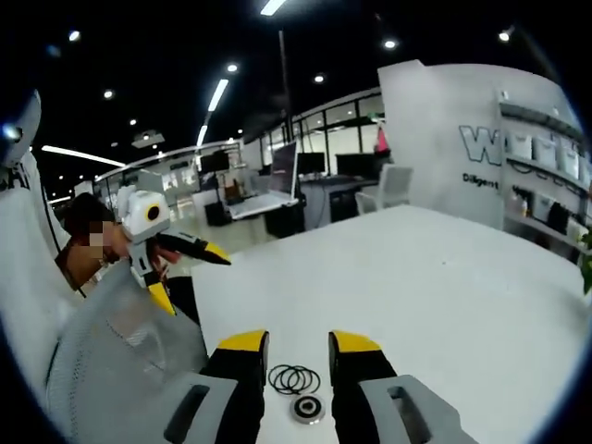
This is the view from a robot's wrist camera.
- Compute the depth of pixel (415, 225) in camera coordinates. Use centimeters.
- 73.2 cm.
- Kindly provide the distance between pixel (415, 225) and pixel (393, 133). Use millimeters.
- 1982 mm.
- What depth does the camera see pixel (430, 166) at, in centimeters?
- 189.8 cm.
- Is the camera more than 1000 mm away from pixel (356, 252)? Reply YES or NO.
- NO.
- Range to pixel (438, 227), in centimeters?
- 68.7 cm.
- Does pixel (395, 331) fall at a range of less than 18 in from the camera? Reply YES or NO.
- YES.
